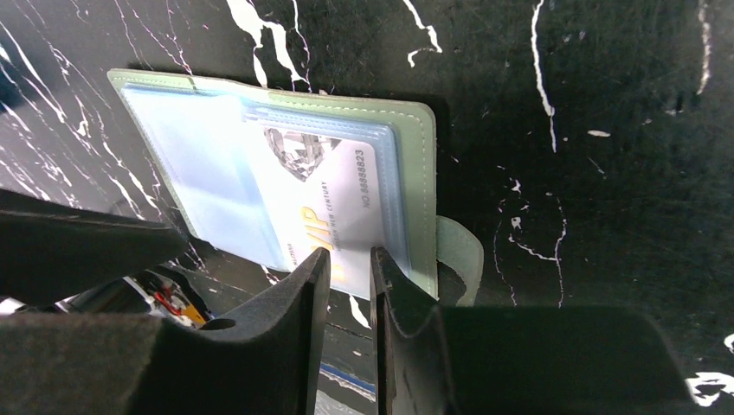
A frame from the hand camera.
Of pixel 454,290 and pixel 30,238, pixel 454,290 is lower.
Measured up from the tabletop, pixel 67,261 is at 7 cm.
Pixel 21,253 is 8 cm above the tabletop.
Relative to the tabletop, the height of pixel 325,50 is 0 cm.
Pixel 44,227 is 7 cm above the tabletop.
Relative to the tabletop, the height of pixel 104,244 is 6 cm.
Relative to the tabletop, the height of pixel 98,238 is 6 cm.
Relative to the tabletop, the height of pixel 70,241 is 7 cm.
